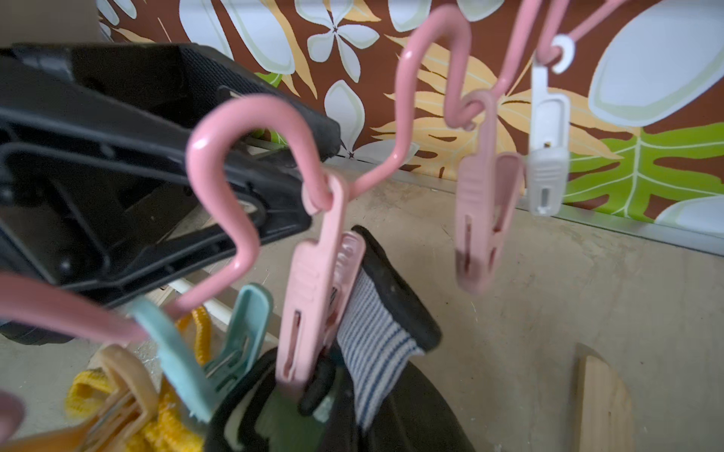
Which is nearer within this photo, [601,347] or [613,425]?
[613,425]

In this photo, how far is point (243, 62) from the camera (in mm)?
369

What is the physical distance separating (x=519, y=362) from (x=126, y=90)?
0.988ft

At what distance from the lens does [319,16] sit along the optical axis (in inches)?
10.89

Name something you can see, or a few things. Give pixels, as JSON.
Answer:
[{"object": "cuff", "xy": [371, 324]}, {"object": "teal clip", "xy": [250, 324]}, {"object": "pink clip", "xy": [313, 298]}]

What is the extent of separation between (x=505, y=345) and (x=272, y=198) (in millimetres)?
245

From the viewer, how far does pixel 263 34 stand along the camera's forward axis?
1.055 feet

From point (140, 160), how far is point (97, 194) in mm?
23

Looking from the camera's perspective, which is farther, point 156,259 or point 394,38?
point 394,38

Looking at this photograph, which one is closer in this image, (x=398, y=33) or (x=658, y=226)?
(x=398, y=33)

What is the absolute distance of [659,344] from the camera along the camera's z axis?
21.3cm

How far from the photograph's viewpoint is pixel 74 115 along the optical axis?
5.5 cm

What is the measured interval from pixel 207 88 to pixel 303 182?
3.56 inches

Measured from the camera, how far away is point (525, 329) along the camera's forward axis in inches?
9.19

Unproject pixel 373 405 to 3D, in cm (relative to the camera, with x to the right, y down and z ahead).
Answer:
(0.3, 4.0, 6.1)

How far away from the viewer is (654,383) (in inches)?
7.88

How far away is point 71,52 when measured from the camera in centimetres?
7.4

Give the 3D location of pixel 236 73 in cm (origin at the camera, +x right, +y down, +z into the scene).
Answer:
(-5.7, -6.5, 11.7)
